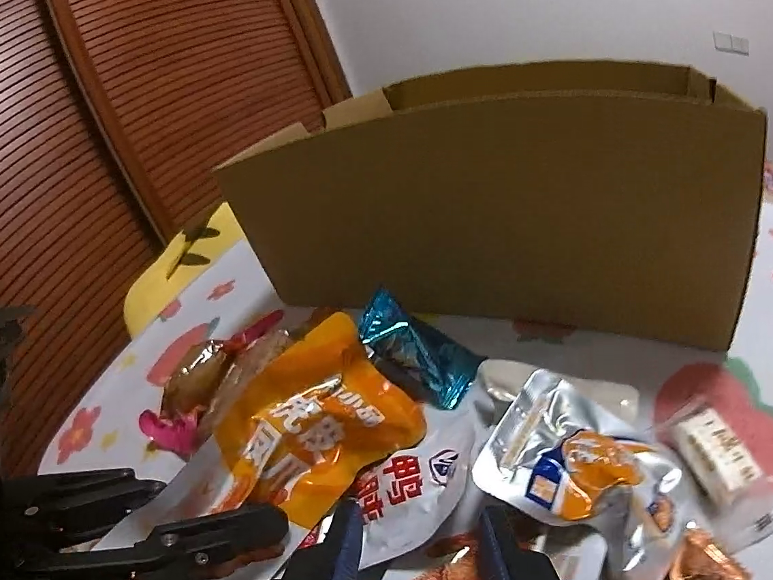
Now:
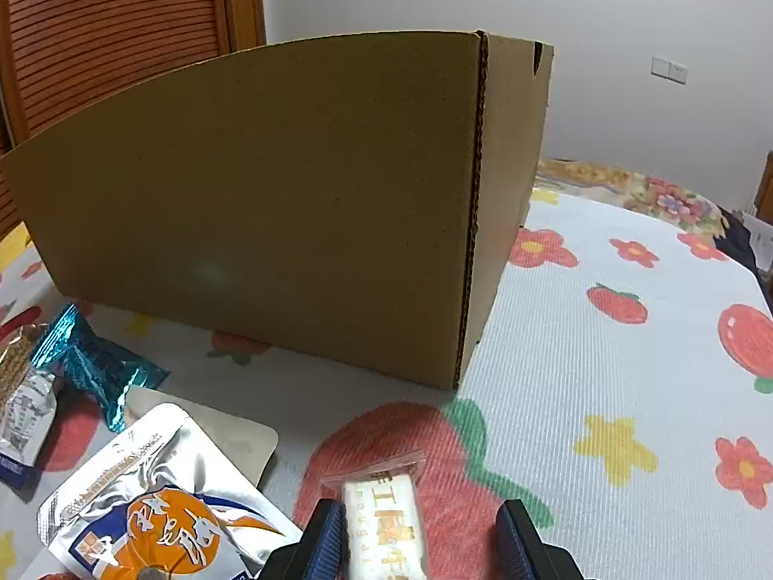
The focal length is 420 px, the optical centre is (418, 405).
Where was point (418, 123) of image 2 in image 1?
[730, 164]
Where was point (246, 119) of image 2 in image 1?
[603, 144]
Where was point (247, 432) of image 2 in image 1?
[605, 389]
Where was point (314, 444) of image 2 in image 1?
[652, 395]
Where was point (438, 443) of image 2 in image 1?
[730, 387]
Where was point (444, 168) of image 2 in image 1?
[744, 194]
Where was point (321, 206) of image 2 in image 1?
[657, 214]
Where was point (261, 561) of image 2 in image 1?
[663, 476]
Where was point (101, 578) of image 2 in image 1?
[559, 512]
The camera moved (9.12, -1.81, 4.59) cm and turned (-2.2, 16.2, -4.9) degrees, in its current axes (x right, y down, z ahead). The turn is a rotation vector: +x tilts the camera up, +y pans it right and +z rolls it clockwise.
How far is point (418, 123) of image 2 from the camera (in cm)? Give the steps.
Match in image 1: (730, 164)
Lens distortion: too large to triangulate
Depth ≈ 8.5 cm
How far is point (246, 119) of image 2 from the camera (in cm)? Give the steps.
Match in image 1: (603, 144)
Lens distortion: too large to triangulate
Depth ≈ 9.3 cm
